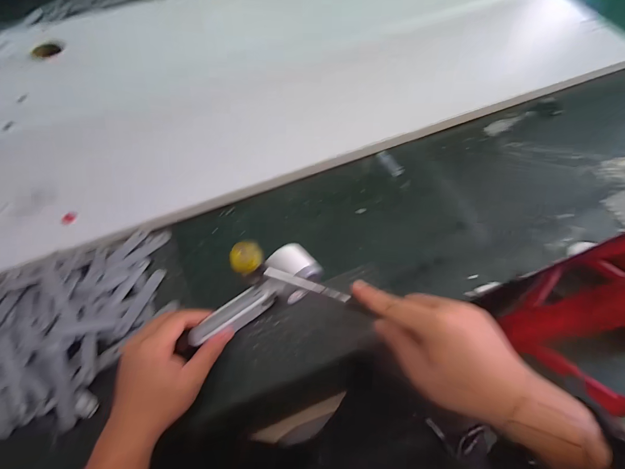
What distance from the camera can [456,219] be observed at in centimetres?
46.9

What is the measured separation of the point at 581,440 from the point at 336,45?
0.682 m

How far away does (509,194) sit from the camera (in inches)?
19.41

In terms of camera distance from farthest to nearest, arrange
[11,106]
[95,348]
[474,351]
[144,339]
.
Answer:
[11,106], [95,348], [144,339], [474,351]

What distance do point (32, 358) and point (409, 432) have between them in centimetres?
50.4

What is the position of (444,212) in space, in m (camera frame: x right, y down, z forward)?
(0.198, -0.033, 0.475)

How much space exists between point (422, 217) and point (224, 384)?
347mm

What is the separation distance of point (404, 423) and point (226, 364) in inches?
11.76

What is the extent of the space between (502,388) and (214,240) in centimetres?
37.8

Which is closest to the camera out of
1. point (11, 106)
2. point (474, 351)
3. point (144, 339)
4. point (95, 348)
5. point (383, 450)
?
point (474, 351)

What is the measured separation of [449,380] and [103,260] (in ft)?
1.468

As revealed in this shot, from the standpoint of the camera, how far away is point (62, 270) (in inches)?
16.12

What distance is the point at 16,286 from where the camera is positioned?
1.328 feet

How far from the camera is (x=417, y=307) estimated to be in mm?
290

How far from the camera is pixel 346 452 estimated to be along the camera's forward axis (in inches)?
17.38

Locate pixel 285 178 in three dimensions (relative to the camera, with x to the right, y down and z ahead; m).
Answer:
(-0.043, -0.088, 0.500)

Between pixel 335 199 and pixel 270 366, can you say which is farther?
pixel 335 199

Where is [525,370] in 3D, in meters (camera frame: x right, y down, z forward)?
(0.180, 0.115, 0.268)

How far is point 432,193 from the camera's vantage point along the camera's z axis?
0.493 m

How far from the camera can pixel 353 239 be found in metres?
0.465

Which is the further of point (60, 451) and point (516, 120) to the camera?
point (516, 120)

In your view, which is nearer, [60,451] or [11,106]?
[60,451]

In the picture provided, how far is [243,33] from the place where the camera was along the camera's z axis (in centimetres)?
58.1
